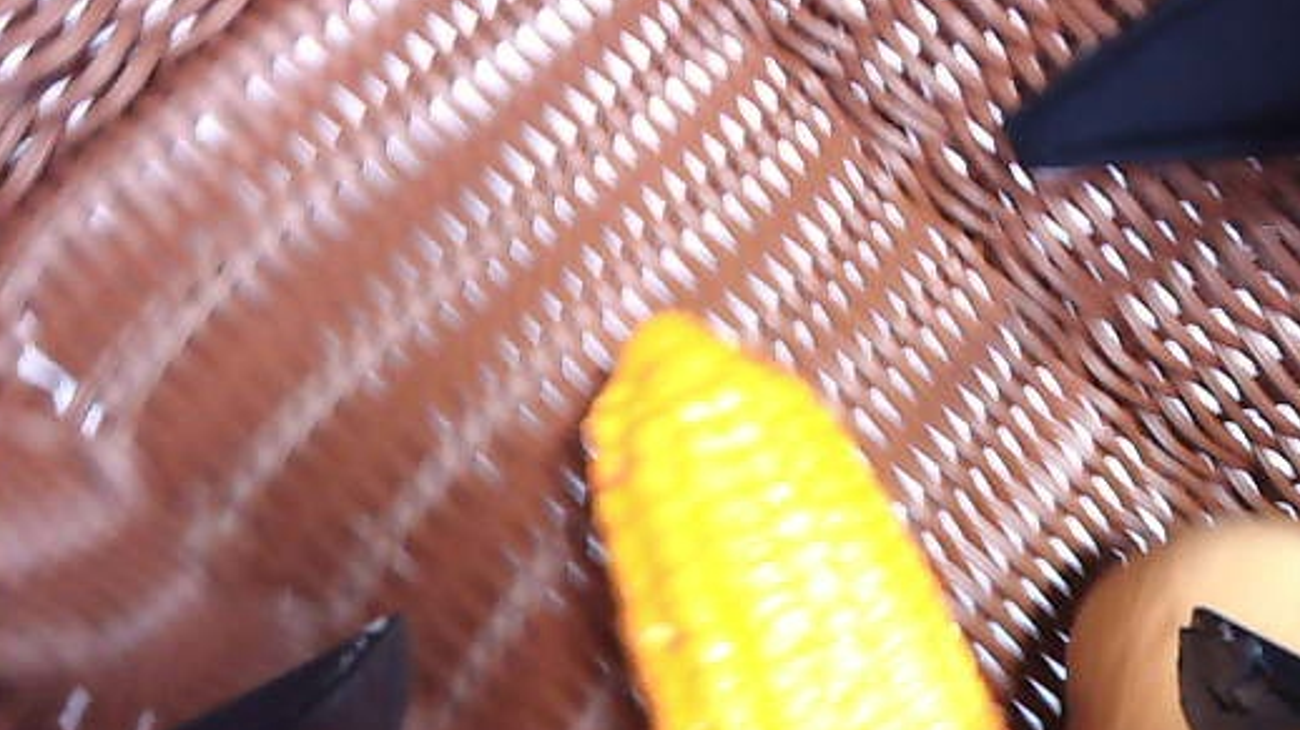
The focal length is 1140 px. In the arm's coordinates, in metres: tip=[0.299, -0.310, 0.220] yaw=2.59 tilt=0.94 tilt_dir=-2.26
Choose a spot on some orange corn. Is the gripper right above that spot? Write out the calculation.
Orange corn: pixel (819, 721)
Where the gripper would land: (769, 717)
Error right in the picture ≈ 0.006 m
Error up in the picture ≈ 0.000 m
Picture right, in the arm's axes = (cos(yaw), sin(yaw)) = (cos(2.59), sin(2.59)) = (-0.852, 0.524)
Picture up, in the arm's axes = (-sin(yaw), cos(yaw)) = (-0.524, -0.852)
Move = error right × picture right + error up × picture up = 0.006 × (-0.852, 0.524) + 0.000 × (-0.524, -0.852) = (-0.005, 0.003) m
Target = tip + move = (0.299, -0.310) + (-0.005, 0.003) = (0.294, -0.307) m
Length of the move = √((-0.005)² + 0.003²) = 0.006 m
Lined up (within 0.02 m)? 0.006 < 0.02, so yes
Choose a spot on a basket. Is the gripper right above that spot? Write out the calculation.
Basket: pixel (478, 196)
Where the gripper would land: (769, 717)
Error right in the picture ≈ -0.051 m
Error up in the picture ≈ 0.091 m
Picture right, in the arm's axes = (cos(yaw), sin(yaw)) = (cos(2.59), sin(2.59)) = (-0.852, 0.524)
Picture up, in the arm's axes = (-sin(yaw), cos(yaw)) = (-0.524, -0.852)
Move = error right × picture right + error up × picture up = -0.051 × (-0.852, 0.524) + 0.091 × (-0.524, -0.852) = (-0.004, -0.104) m
Target = tip + move = (0.299, -0.310) + (-0.004, -0.104) = (0.295, -0.414) m
Length of the move = √((-0.004)² + (-0.104)²) = 0.104 m
Lined up (within 0.02 m)? 0.104 ≥ 0.02, so no
